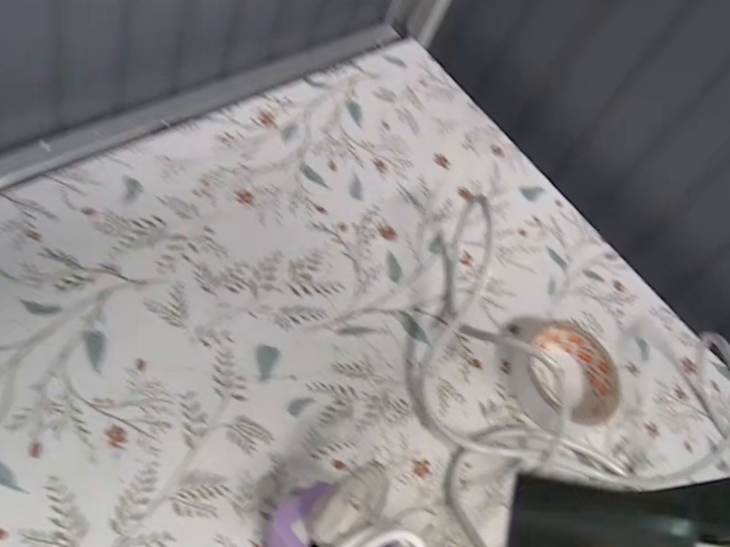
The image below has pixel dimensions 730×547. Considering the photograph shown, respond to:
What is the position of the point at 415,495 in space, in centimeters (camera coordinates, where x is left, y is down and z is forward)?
(-3.4, 14.8, 46.9)

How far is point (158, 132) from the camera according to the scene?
0.562m

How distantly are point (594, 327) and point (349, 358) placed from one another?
0.249m

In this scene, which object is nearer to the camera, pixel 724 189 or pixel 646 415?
pixel 646 415

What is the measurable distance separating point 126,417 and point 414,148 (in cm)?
37.7

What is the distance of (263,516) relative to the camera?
0.418m

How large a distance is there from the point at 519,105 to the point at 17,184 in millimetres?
516

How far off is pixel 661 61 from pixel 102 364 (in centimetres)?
54.4

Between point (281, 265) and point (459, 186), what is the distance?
217 millimetres

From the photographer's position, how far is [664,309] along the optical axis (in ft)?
2.239

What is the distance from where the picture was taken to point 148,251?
495 mm

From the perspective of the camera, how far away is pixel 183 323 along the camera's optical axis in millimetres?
473

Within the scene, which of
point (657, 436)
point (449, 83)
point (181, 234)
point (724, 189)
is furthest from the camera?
point (449, 83)

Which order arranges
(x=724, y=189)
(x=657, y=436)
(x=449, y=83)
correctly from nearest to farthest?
(x=657, y=436)
(x=724, y=189)
(x=449, y=83)

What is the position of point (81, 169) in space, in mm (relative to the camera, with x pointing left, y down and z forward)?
(218, -73, 512)

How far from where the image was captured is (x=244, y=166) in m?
0.576

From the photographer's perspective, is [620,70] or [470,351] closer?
[470,351]

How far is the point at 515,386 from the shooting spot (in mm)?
558

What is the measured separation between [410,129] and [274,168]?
161mm

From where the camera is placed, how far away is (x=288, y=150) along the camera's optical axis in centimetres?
60.7

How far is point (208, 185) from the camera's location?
0.551 meters

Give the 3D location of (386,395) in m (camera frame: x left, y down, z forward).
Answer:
(-0.014, 0.088, 0.506)

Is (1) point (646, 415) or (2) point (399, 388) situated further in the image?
(1) point (646, 415)
